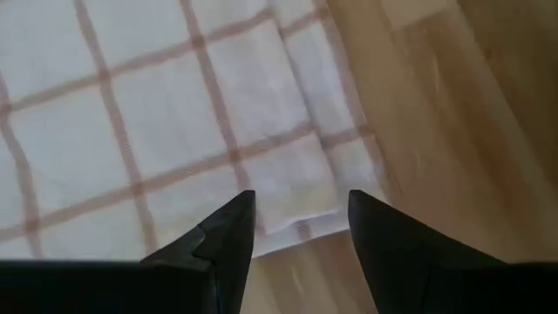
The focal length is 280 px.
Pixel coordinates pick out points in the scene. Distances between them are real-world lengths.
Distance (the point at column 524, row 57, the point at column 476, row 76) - 30 millimetres.
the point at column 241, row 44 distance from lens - 165 millimetres.
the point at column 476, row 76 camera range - 163 millimetres.
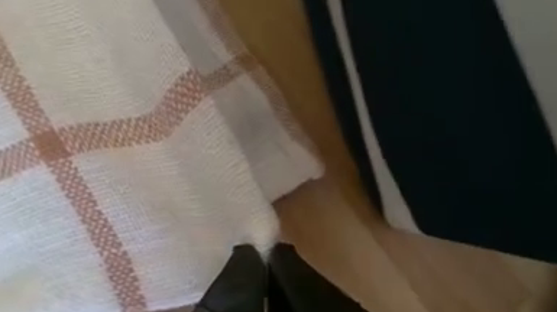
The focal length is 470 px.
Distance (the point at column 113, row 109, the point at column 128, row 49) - 19 millimetres.
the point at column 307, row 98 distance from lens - 190 millimetres.
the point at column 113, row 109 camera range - 137 millimetres.
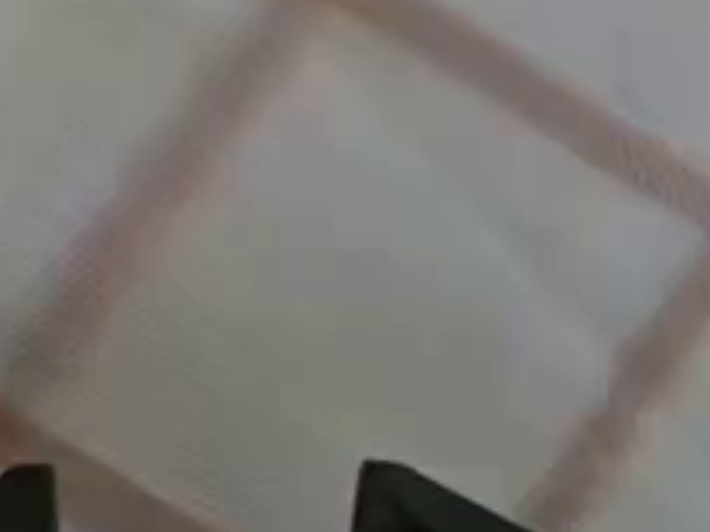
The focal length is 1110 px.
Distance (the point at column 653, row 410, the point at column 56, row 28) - 83 millimetres.
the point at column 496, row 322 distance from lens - 137 millimetres.
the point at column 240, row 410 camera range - 127 millimetres.
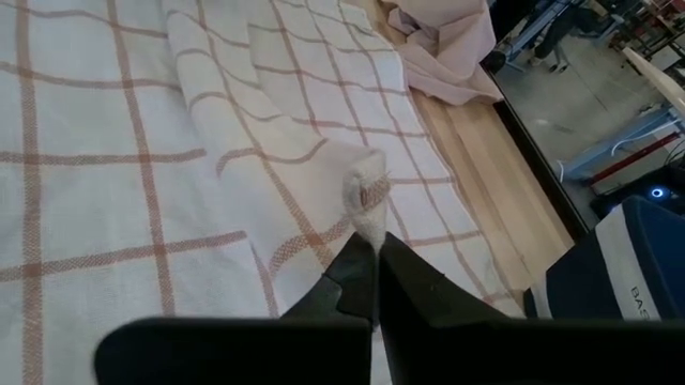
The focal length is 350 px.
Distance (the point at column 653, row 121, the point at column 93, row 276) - 2886 millimetres.
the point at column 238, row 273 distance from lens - 221 millimetres.
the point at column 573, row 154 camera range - 3001 millimetres.
